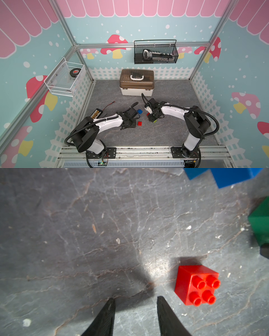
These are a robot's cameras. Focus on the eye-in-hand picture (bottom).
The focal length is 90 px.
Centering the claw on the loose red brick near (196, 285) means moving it 5.5 cm to the right and 2.2 cm up.
